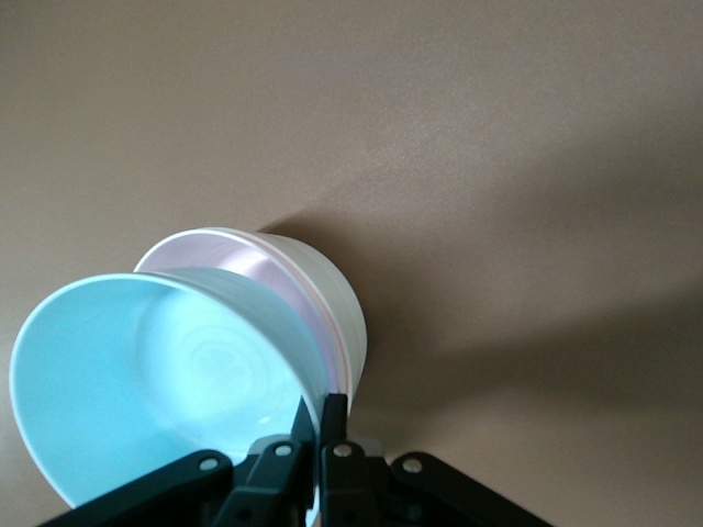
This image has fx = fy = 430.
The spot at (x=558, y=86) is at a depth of one hundred fifty-nine millimetres.
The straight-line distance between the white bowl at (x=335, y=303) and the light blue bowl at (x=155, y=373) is eighty-five millimetres.
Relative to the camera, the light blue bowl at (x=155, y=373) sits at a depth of one hundred eighty-six millimetres.
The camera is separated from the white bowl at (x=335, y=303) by one hundred eighty-seven millimetres.
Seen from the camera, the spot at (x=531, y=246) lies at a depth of one hundred seventy-five millimetres.
